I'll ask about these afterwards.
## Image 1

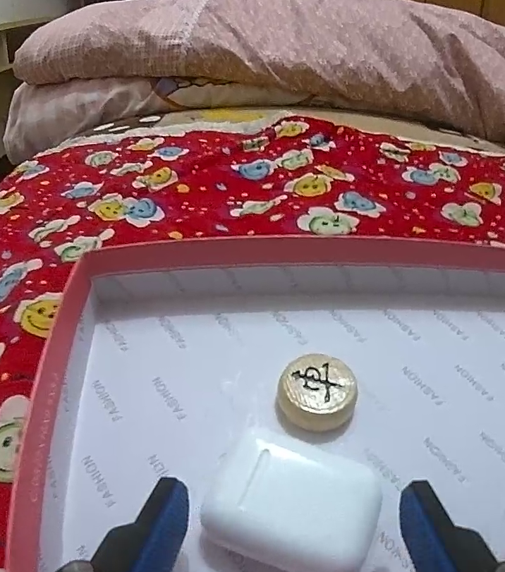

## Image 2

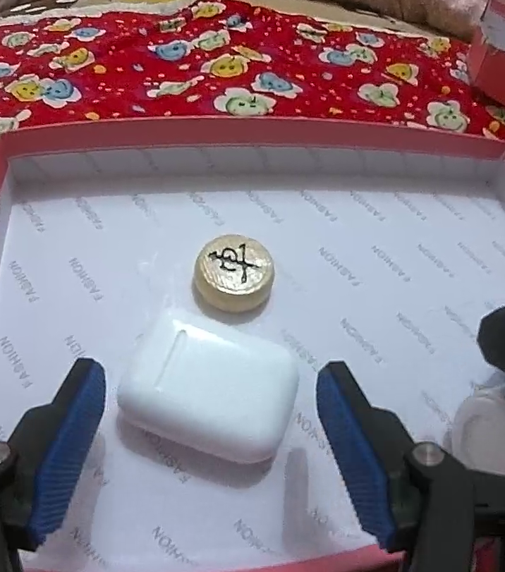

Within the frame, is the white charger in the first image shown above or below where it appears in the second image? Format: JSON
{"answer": "below"}
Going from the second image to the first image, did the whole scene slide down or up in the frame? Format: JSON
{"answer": "down"}
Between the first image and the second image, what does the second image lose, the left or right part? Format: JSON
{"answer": "left"}
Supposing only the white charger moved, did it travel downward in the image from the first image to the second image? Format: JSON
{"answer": "no"}
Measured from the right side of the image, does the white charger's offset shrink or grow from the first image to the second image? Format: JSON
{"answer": "grow"}
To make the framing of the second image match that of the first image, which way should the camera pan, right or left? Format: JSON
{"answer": "left"}
